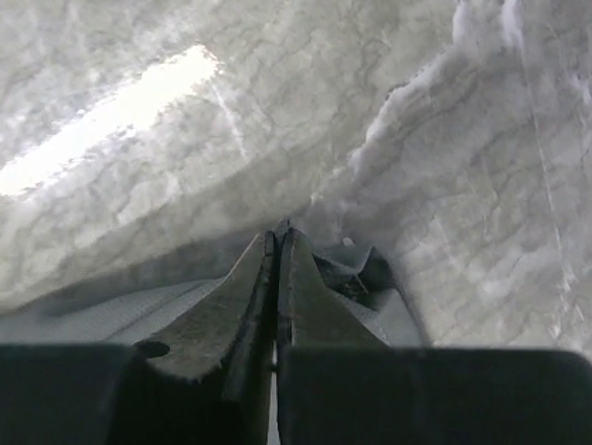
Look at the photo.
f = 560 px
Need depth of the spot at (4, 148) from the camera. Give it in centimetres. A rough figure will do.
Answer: approximately 20 centimetres
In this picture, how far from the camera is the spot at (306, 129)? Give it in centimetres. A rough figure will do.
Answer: approximately 19 centimetres
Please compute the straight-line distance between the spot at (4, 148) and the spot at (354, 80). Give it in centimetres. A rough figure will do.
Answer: approximately 13 centimetres
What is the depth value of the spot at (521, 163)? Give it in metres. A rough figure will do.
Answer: approximately 0.18 metres
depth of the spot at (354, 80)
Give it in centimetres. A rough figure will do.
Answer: approximately 18 centimetres
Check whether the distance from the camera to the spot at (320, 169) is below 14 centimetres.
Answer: no
